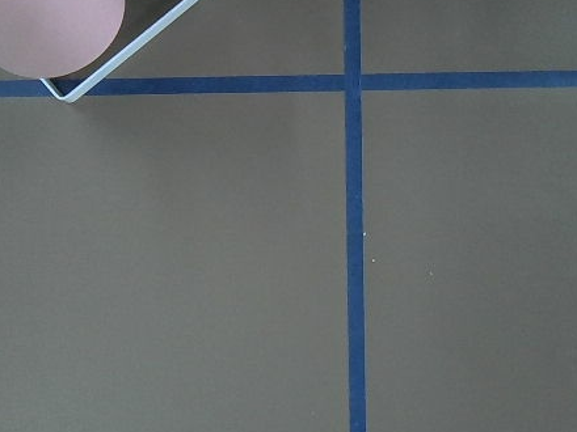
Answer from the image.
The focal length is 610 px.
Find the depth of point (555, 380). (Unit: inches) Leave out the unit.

14.8

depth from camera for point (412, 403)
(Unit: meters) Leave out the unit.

0.374

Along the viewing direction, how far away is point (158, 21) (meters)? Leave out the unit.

0.354

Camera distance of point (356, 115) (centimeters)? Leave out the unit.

36.4

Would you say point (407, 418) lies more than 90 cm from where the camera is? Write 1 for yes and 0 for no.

0

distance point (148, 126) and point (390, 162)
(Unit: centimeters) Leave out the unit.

14.6

